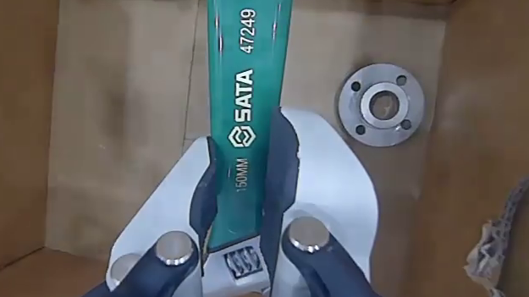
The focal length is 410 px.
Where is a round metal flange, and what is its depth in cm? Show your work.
Location: (379, 102)
Edges: (338, 105), (424, 105)
Size in pixels = 424 − 338 = 86 px
Real size ≈ 5.6 cm
Depth = focal length × real size ÷ size in pixels = 410 × 5.6 ÷ 86 = 26.7 cm
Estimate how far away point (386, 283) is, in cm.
28.7
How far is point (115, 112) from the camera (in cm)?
31.8
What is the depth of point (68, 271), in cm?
31.0
